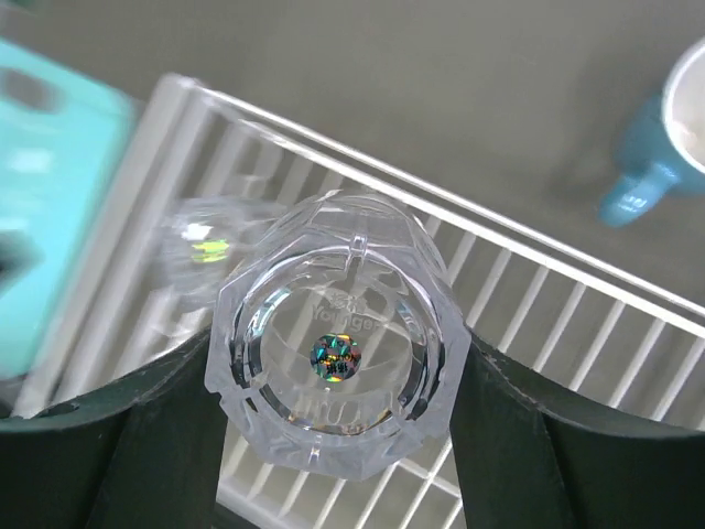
The depth of the spot at pixel (478, 454) is 3.9 inches.
Along the optical axis, the spot at pixel (307, 108) is offset behind the spot at pixel (248, 366) by 10.0 inches.
Of the two, the spot at pixel (534, 471) and the spot at pixel (514, 87), the one nearest the camera is the spot at pixel (534, 471).
Along the camera's viewing axis, the spot at pixel (401, 327) is 4.2 inches out.
